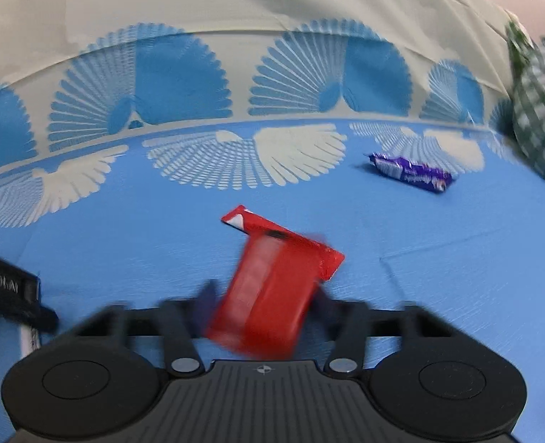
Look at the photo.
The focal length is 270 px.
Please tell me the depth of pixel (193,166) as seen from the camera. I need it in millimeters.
295 millimeters

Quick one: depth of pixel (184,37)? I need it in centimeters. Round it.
28 centimeters

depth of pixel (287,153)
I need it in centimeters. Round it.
32 centimeters

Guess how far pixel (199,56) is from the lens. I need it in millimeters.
302 millimeters

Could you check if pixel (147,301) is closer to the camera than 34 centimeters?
yes

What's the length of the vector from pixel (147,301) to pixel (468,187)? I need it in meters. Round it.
0.37 meters

